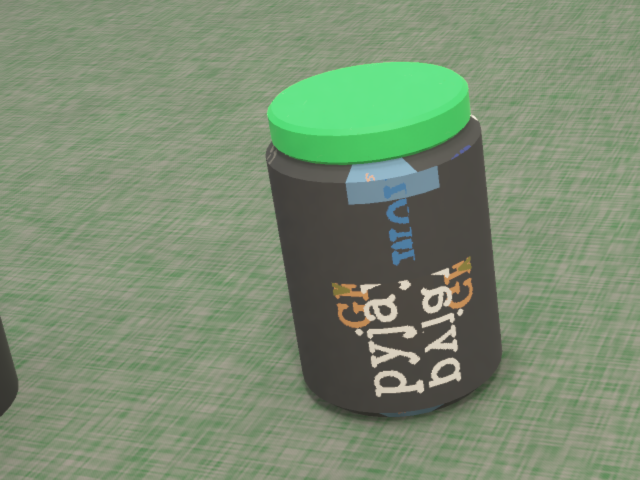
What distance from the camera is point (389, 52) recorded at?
101.8cm

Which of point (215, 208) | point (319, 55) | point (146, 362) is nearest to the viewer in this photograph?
point (146, 362)

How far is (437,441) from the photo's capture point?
20.82 inches

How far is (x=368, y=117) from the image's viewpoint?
503 millimetres

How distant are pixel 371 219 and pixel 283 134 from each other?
0.05 meters

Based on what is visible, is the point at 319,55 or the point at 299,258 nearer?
the point at 299,258

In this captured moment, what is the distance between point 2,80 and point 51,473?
621 millimetres

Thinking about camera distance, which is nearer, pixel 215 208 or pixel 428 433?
pixel 428 433

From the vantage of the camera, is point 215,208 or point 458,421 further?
point 215,208

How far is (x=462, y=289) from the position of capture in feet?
1.73

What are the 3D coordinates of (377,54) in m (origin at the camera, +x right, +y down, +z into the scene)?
(0.045, -0.145, 1.018)

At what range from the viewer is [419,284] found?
51.7cm

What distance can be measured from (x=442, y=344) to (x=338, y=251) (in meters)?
0.06

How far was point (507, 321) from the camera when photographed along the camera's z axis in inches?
23.99

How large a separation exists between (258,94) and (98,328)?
350 mm

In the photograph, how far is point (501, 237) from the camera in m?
0.69

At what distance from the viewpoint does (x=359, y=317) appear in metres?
0.53

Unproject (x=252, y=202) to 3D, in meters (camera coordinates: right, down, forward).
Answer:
(-0.041, -0.023, 0.783)

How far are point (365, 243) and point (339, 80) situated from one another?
80mm

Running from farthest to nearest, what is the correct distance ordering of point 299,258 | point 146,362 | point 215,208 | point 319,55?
point 319,55 > point 215,208 > point 146,362 > point 299,258

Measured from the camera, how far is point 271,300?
663 mm

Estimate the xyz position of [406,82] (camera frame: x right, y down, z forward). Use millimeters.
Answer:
(36, -65, 535)

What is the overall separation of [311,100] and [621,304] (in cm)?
18.6
